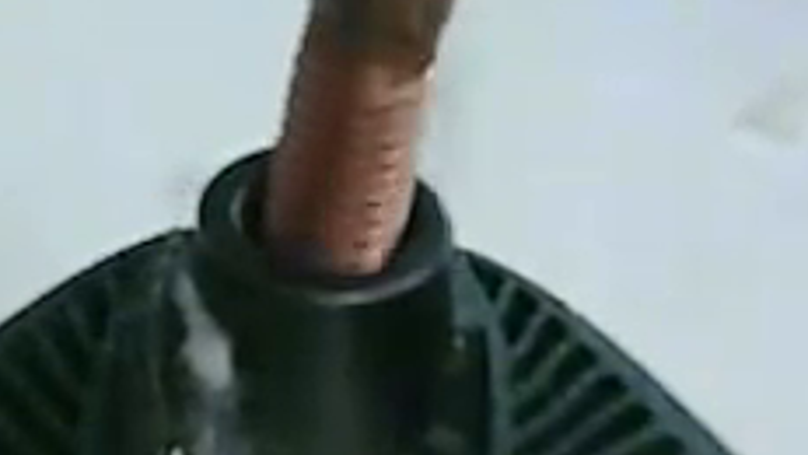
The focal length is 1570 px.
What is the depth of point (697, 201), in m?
0.349
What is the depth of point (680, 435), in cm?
10.4
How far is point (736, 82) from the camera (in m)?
0.391
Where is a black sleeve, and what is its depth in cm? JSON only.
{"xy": [313, 421], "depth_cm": 11.8}
